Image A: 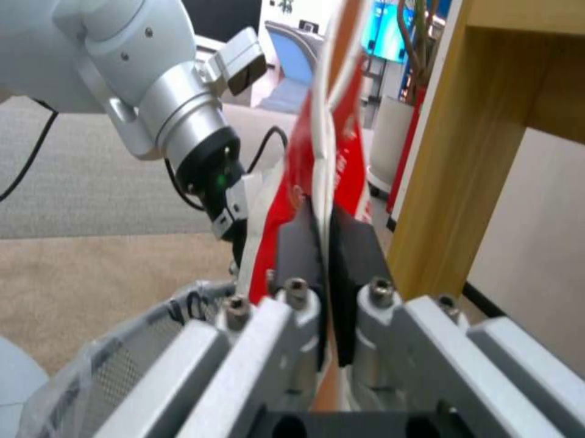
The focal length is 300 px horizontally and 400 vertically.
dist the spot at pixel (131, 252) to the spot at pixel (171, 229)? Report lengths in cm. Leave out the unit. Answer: 21.6
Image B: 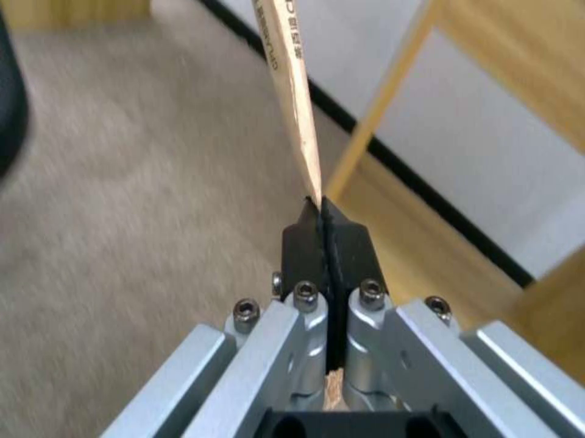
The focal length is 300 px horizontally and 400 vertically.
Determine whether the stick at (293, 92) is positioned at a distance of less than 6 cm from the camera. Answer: No
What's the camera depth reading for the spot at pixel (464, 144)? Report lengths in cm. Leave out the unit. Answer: 97.8
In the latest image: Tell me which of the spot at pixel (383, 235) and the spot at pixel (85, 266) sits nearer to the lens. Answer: spot at pixel (85, 266)
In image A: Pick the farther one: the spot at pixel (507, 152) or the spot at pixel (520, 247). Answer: spot at pixel (520, 247)
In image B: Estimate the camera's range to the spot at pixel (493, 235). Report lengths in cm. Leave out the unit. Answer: 104.9
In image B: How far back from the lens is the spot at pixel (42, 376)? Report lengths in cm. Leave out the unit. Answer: 34.7
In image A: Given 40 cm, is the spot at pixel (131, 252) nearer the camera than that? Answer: No
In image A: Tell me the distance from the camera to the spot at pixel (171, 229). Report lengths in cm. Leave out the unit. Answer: 117.2
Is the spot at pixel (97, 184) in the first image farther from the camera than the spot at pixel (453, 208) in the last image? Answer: Yes
